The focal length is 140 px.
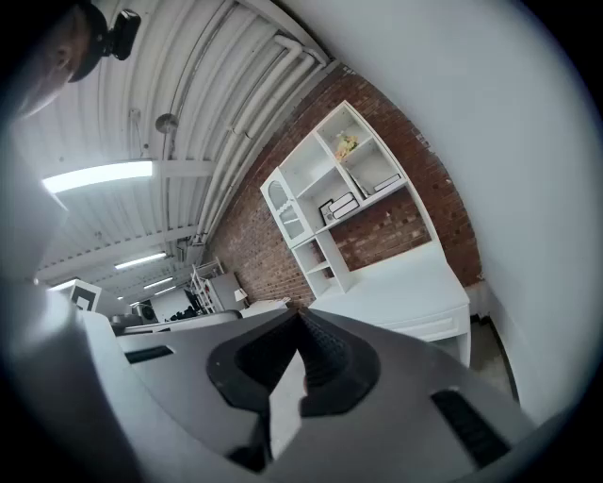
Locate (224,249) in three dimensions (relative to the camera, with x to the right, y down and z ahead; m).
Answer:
(-1.618, 0.188, 2.764)

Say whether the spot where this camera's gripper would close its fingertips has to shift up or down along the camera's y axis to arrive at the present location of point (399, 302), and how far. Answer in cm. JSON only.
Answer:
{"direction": "down", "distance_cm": 24.5}

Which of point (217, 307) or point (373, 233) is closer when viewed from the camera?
point (373, 233)

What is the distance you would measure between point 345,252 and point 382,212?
1.543ft

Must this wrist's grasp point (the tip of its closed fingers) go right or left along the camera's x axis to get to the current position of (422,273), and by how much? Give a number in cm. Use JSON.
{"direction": "right", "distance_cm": 68.9}

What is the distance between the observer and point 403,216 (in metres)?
0.89

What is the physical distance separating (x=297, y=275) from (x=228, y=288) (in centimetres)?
165.9

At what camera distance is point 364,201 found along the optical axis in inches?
30.41

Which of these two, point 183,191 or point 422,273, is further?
point 183,191

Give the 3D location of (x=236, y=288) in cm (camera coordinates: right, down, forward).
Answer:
(-130.7, 94.6, 259.6)

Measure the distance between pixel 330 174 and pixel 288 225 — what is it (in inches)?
20.31

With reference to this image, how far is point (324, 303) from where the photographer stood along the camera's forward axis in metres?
1.04

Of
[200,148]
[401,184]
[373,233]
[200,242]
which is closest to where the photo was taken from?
[401,184]

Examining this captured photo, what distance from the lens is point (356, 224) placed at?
1.12 m

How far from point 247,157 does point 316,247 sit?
1.34 m

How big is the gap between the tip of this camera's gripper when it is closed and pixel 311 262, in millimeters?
1170

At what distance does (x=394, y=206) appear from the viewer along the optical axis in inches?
35.99

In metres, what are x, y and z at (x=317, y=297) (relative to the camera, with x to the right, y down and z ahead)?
(0.139, 0.494, 1.174)

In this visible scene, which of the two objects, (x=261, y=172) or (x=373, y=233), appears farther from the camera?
(x=261, y=172)

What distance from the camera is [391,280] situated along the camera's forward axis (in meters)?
0.80

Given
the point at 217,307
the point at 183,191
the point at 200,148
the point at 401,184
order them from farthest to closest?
1. the point at 217,307
2. the point at 183,191
3. the point at 200,148
4. the point at 401,184

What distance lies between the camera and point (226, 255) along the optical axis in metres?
2.78

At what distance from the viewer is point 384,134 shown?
2.606ft

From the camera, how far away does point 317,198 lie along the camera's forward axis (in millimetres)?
1194

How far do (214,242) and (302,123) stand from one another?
307.6 centimetres

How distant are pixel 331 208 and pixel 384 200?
44.5 centimetres

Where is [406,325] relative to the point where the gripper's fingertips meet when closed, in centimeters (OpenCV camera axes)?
(41.4, 27.9, 32.2)
